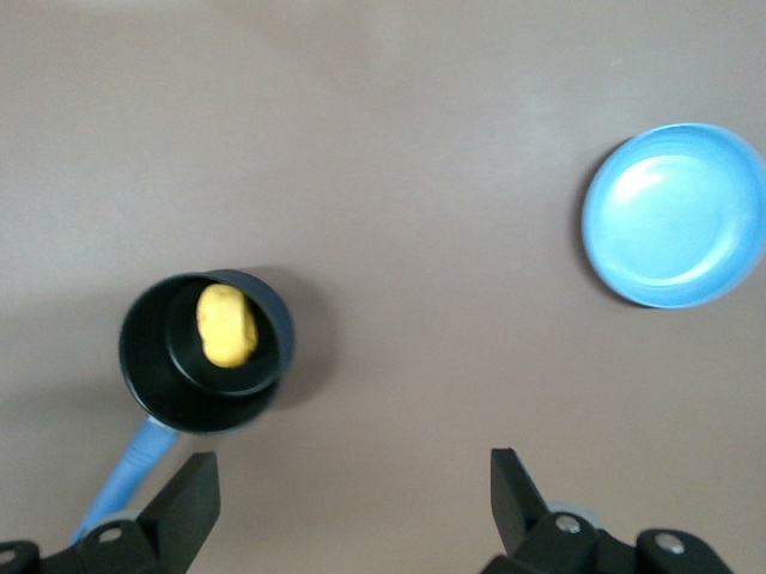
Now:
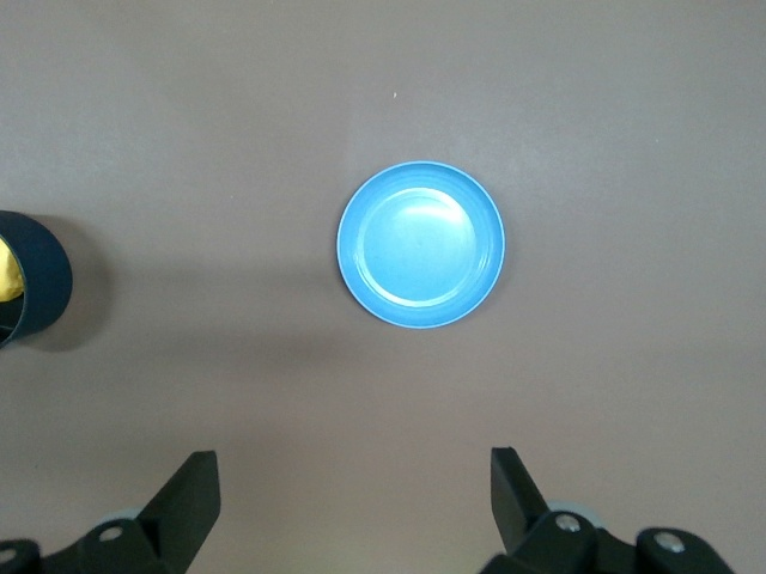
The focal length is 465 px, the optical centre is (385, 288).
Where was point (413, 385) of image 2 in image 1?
[676, 370]
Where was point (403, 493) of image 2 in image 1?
[680, 489]
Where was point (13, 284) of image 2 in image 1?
[247, 344]
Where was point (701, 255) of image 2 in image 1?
out of view
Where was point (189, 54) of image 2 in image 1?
[389, 63]
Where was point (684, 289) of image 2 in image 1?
out of view
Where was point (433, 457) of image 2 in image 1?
[708, 444]
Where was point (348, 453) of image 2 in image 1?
[614, 457]
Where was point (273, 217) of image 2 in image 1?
[502, 218]
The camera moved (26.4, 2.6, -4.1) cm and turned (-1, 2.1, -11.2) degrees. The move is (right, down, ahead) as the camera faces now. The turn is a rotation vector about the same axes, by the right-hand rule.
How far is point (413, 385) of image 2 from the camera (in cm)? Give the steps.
In image 1: (676, 370)
Lens distortion: small
With the camera's turn undone = (676, 370) rotated by (1, -2.1, 11.2) degrees = (632, 412)
Disparity in x = 632 − 413 = 219 px
Pixels from centre = 632 − 385 = 247 px
Depth = (focal length × move right − pixels from centre × move ahead) ÷ disparity = (465 × 26.4 − 247 × (-4.1)) ÷ 219 = (12276 − (-1012.7)) ÷ 219 = 13288.7 ÷ 219 = 60.7 cm
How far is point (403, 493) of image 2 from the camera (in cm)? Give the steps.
In image 1: (680, 489)
Lens distortion: small
With the camera's turn undone = (680, 489) rotated by (1, -2.1, 11.2) degrees = (612, 526)
Disparity in x = 612 − 403 = 209 px
Pixels from centre = 612 − 385 = 227 px
Depth = (focal length × move right − pixels from centre × move ahead) ÷ disparity = (465 × 26.4 − 227 × (-4.1)) ÷ 209 = (12276 − (-930.7)) ÷ 209 = 13206.7 ÷ 209 = 63.2 cm
